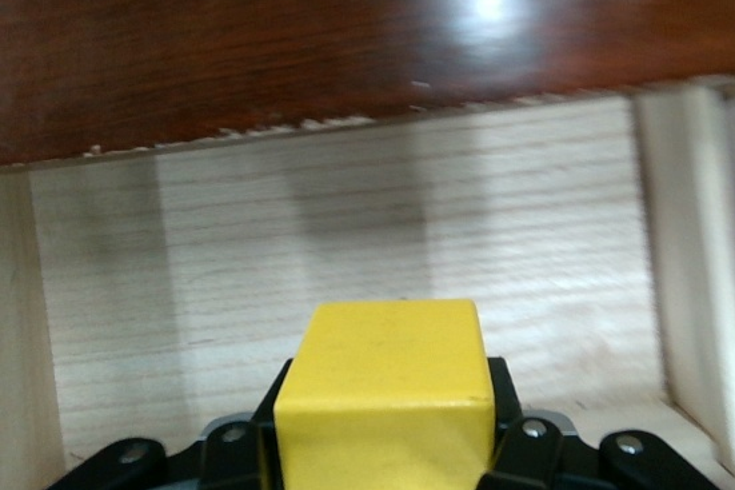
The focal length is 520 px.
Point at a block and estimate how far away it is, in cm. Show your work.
Position in the image: (387, 406)
Opposite edges: (275, 405), (494, 405)
Size in the image = 494 − 275 = 219 px
Real size ≈ 4.7 cm
Depth = focal length × real size / size in the image = 520 × 4.7 / 219 = 11.2 cm
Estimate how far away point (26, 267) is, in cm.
27.8
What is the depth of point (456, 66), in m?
0.171
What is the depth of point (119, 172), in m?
0.293
